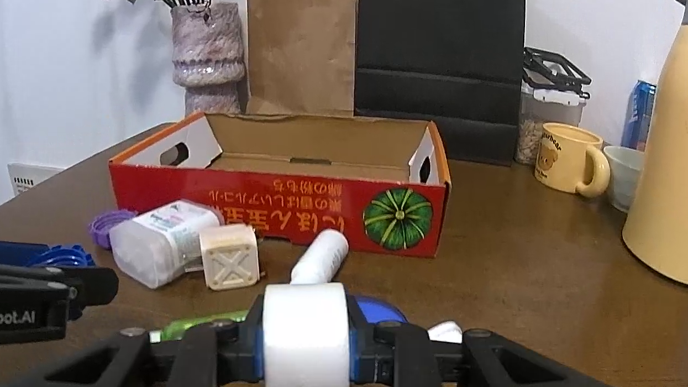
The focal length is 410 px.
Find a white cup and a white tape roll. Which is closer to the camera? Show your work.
White cup: at (622, 189), depth: about 41.8 cm
White tape roll: at (303, 319), depth: about 10.5 cm
Compare the depths: 10.5 < 41.8
Closer: white tape roll
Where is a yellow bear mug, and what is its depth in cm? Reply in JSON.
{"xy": [570, 164], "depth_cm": 47.5}
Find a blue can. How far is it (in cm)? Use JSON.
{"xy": [637, 124], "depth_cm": 54.0}
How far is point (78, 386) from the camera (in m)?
0.061
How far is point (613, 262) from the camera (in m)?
0.332
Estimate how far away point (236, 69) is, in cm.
70.4
